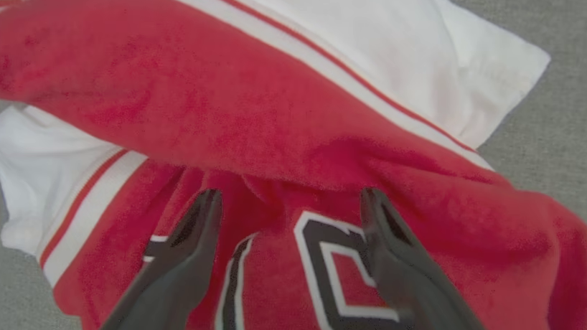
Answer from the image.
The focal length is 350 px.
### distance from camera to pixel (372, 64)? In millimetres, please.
128 mm or so.

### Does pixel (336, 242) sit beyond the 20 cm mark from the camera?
no

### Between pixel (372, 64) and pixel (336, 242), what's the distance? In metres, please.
~0.067 m

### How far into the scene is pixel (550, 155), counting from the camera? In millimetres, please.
150 mm.

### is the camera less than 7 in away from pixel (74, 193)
yes

